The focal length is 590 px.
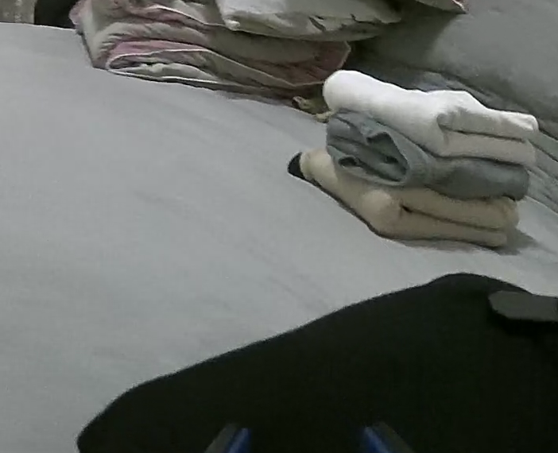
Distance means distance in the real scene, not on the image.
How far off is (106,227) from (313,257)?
0.505 feet

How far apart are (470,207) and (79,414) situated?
46.0cm

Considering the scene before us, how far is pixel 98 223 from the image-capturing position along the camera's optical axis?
39.6cm

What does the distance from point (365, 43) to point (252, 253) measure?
2.841ft

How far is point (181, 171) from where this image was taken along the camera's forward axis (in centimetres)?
55.6

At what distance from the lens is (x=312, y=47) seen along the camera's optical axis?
1087 millimetres

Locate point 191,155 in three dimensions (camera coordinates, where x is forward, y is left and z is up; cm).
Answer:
(61.0, 9.2, 7.5)

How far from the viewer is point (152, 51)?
3.304 feet

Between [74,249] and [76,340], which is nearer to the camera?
[76,340]

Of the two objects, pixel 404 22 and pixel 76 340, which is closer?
pixel 76 340

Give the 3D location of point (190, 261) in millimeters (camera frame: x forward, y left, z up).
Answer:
(380, 57, -22)

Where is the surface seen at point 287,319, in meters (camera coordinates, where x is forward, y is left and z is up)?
(0.345, -0.005, -0.054)

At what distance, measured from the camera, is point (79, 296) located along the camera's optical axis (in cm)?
30.3

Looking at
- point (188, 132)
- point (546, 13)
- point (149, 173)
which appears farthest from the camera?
point (546, 13)

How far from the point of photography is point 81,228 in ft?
1.251

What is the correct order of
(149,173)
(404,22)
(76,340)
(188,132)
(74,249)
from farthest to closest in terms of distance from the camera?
(404,22), (188,132), (149,173), (74,249), (76,340)

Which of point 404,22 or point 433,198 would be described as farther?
point 404,22

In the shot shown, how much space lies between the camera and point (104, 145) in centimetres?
56.3

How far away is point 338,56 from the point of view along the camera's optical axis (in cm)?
111.7

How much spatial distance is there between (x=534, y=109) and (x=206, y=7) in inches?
23.75

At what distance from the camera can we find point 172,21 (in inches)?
40.02

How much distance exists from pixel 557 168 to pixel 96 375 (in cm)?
76.2

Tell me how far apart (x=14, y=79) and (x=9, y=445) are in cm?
67.9
